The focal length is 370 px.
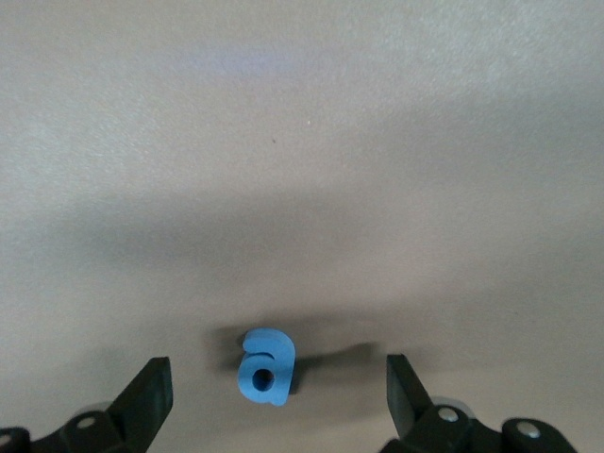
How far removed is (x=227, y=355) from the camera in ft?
0.55

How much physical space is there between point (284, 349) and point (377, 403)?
0.05 meters

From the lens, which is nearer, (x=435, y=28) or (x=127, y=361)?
(x=435, y=28)

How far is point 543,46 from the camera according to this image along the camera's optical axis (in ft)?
0.43

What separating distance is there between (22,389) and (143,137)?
0.460 ft

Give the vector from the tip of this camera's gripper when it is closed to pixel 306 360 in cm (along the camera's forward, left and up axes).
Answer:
(0.1, -1.2, 0.0)

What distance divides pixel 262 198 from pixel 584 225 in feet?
0.42

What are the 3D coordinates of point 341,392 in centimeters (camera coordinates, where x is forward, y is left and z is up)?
(16.8, -1.7, -7.6)

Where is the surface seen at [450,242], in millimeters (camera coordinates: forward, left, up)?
(149, -60, -6)

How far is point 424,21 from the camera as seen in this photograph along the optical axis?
0.429ft

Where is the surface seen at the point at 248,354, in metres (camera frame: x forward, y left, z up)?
(0.160, 0.024, -0.055)

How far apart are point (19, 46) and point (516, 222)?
0.21 metres

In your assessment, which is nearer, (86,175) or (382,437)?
(86,175)

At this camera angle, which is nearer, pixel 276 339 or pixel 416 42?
pixel 416 42

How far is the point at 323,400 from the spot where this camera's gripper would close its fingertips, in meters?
0.03

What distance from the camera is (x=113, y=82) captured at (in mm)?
141

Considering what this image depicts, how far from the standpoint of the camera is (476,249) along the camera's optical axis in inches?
5.86

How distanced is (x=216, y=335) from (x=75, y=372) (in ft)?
0.24

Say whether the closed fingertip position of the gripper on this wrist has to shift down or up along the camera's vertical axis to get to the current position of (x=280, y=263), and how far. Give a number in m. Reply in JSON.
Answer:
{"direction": "up", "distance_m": 0.045}

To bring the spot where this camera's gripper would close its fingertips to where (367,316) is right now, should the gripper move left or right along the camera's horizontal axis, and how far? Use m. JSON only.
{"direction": "right", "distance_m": 0.038}

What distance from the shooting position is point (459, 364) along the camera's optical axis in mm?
161

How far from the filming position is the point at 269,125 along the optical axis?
0.465 feet

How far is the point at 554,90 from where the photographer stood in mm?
134

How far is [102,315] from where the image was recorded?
165mm
